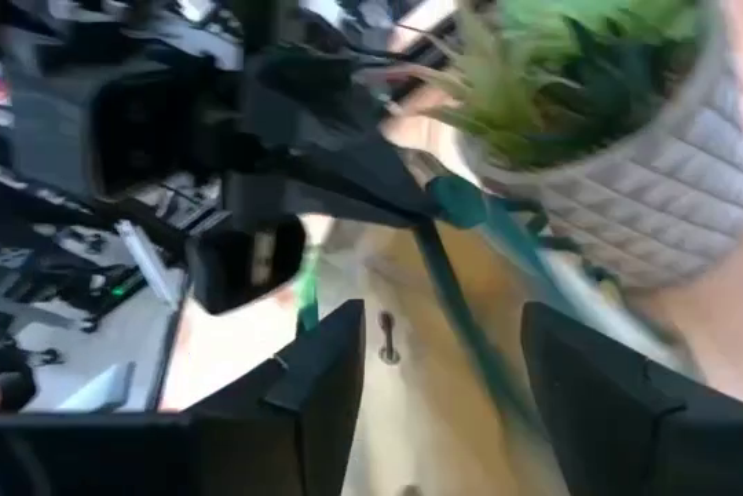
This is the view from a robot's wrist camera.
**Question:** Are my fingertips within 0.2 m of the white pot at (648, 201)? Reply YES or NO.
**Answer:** YES.

